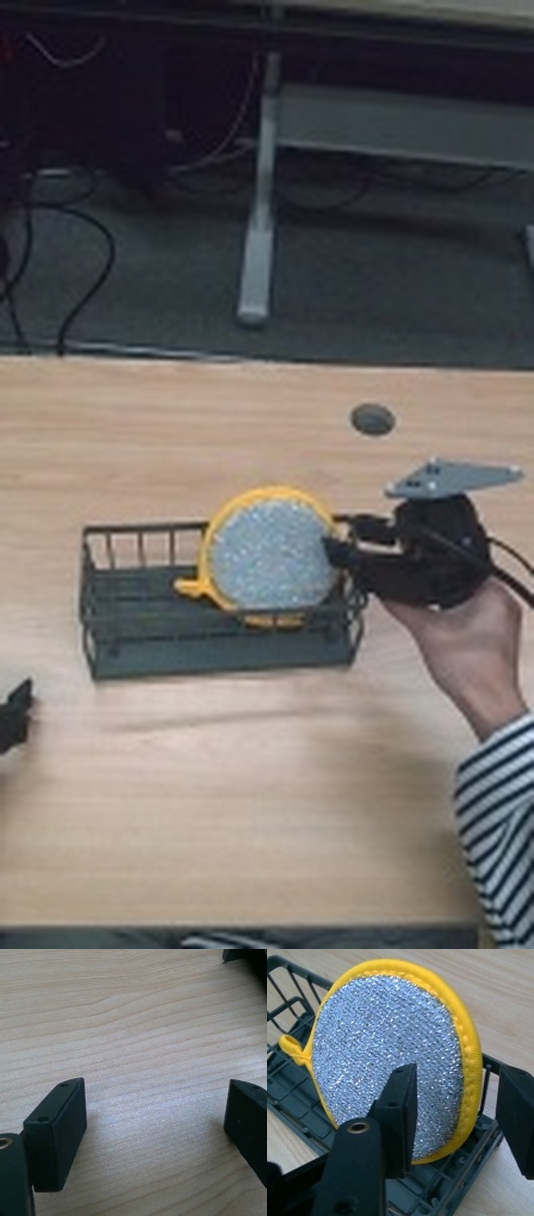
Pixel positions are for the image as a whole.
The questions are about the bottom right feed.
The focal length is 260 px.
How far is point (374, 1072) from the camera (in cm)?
13.6
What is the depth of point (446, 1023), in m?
0.119
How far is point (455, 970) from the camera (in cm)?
35.9
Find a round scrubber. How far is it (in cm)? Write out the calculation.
Position in the image: (393, 1054)
Edge pixels: (340, 978), (455, 1149)
Span in pixels = √((455 - 340)² + (1149 - 978)²) = 206 px
Physical span ≈ 11.5 cm
Depth = focal length · physical span / span in pixels = 260 · 11.5 / 206 = 14.5 cm
